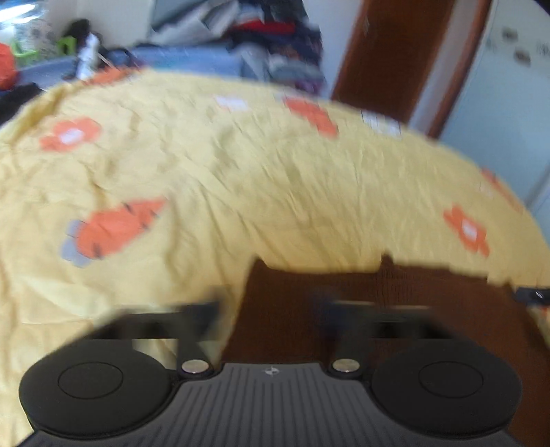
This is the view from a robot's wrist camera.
Let me know the depth of the spot at (x=195, y=148). Tell me briefly.
Close to 26 cm.
Given the spot at (x=291, y=71) and the spot at (x=361, y=71), return the one farther from the camera. Answer in a sentence.
The spot at (x=361, y=71) is further away.
which of the spot at (x=343, y=43) and the spot at (x=249, y=175) does the camera see from farther away
Answer in a sentence.
The spot at (x=343, y=43) is further away.
how far away is the spot at (x=249, y=175) from the spot at (x=291, y=71)
Tell me briefly.
About 175 cm.
